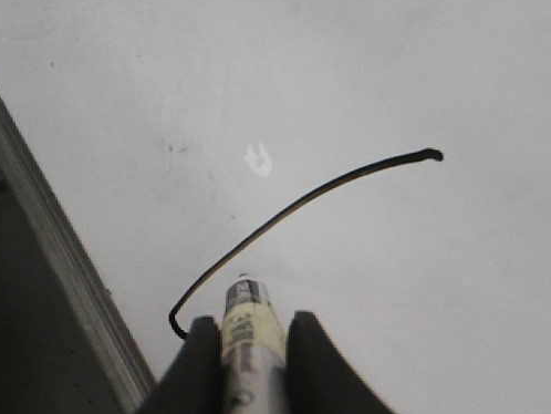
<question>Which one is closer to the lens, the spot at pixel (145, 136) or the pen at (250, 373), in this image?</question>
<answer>pen at (250, 373)</answer>
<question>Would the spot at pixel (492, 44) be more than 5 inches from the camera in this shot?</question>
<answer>yes</answer>
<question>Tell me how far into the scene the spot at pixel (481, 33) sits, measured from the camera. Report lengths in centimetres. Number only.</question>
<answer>19.0</answer>
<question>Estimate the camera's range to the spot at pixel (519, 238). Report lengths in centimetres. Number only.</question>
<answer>17.7</answer>
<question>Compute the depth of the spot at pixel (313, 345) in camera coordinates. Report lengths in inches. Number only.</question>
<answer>3.8</answer>
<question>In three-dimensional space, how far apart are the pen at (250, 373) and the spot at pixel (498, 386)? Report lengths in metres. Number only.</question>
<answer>0.115</answer>
